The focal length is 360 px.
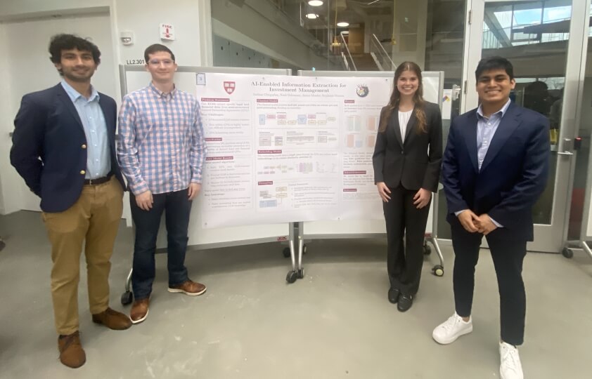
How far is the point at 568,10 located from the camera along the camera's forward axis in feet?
10.2

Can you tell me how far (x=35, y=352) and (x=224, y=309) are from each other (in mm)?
1065

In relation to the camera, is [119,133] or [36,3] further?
[36,3]

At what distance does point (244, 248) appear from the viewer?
140 inches

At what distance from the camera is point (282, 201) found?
287cm

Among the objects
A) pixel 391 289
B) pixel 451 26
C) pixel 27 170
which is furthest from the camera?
pixel 451 26

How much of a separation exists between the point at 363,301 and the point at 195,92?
1.88m

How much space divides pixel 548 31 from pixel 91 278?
4.15 metres

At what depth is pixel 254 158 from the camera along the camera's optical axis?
9.04 feet

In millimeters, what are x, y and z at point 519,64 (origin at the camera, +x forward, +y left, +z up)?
(3346, -2080, 1170)

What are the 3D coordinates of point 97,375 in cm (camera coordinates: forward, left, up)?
(183, 101, -95)

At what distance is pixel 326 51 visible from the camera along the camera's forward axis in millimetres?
6633

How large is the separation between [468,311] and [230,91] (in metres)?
2.11

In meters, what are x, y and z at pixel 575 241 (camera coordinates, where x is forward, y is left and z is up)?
(3.30, -2.57, -0.48)

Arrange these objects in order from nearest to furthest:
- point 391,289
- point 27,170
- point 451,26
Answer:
1. point 27,170
2. point 391,289
3. point 451,26

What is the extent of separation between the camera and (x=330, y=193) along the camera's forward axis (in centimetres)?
292

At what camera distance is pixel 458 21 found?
11.7 feet

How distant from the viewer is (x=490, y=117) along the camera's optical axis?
176cm

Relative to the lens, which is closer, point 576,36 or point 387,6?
point 576,36

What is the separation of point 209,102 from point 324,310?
165 centimetres

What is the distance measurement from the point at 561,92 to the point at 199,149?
125 inches

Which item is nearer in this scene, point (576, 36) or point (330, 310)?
point (330, 310)

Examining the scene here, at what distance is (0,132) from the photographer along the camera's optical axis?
4.50m
